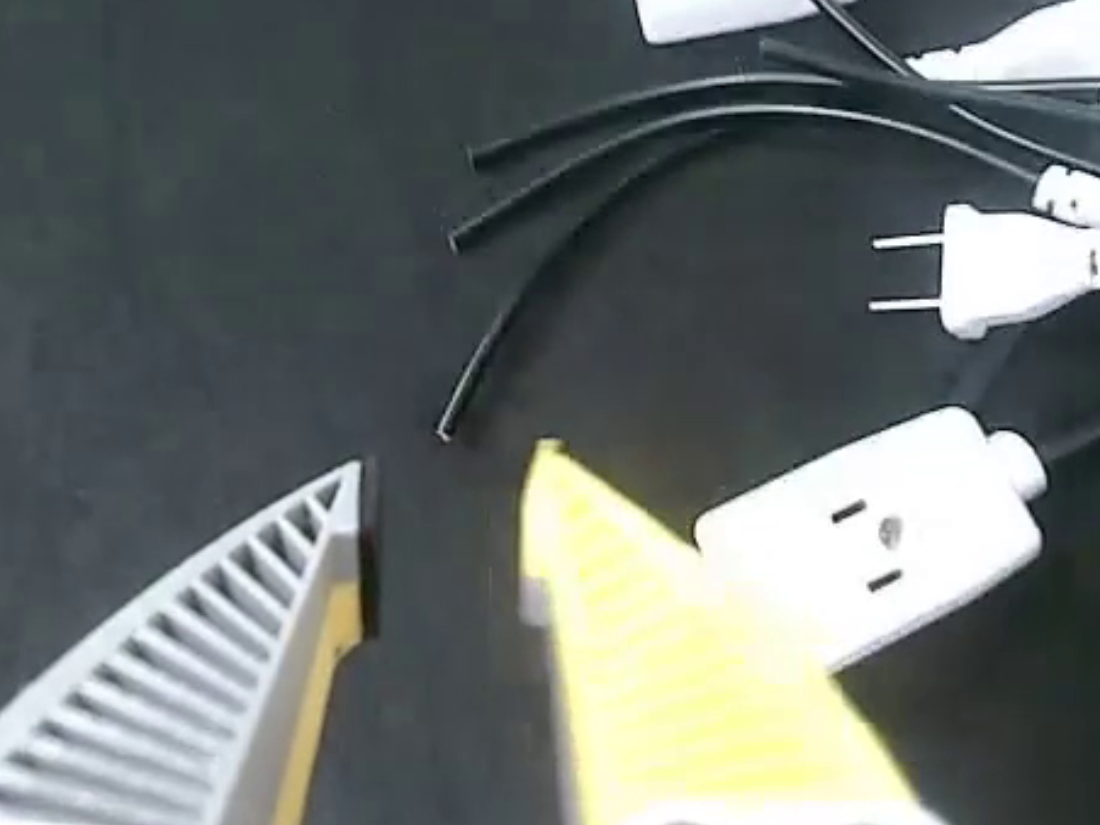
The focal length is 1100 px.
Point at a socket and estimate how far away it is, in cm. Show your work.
Location: (870, 524)
Edges: (777, 589), (1038, 458)
Size in pixels = √((1038 - 777)² + (589 - 458)²) = 292 px
Real size ≈ 4.6 cm
Distance from the camera = focal length × real size / size in pixels = 1100 × 4.6 / 292 = 17.3 cm
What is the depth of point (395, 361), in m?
0.229
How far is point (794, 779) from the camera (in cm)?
8.1
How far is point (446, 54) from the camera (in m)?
0.254
